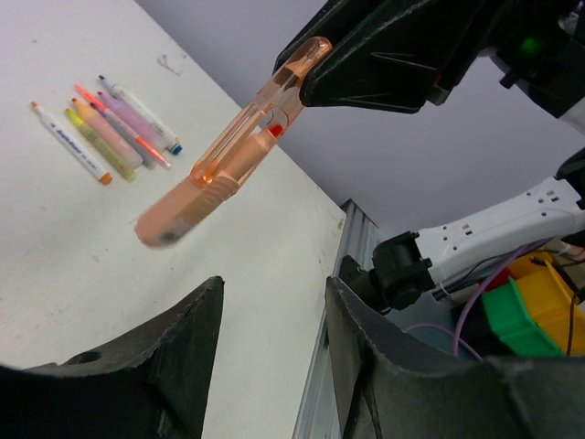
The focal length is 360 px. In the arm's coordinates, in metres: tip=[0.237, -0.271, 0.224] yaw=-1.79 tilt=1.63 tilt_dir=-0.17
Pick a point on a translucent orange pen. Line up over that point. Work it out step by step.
Translucent orange pen: pixel (233, 151)
Spot straight below the gripper: (97, 417)
Gap right in the picture ≈ -0.038 m (as if seen from straight overhead; perspective puts the point's pixel right of the landing spot)
Gap up in the picture ≈ 0.039 m
Picture right, in the arm's axes = (cos(yaw), sin(yaw)) = (cos(-1.79), sin(-1.79)) = (-0.217, -0.976)
Picture up, in the arm's axes = (-sin(yaw), cos(yaw)) = (0.976, -0.217)
Move = gap right × picture right + gap up × picture up = -0.038 × (-0.217, -0.976) + 0.039 × (0.976, -0.217) = (0.046, 0.029) m
Goal = tip + move = (0.237, -0.271) + (0.046, 0.029) = (0.283, -0.242) m
Distance to move = √(0.046² + 0.029²) = 0.054 m
Lined up to begin with (within 0.02 m)? 0.054 ≥ 0.02, so no
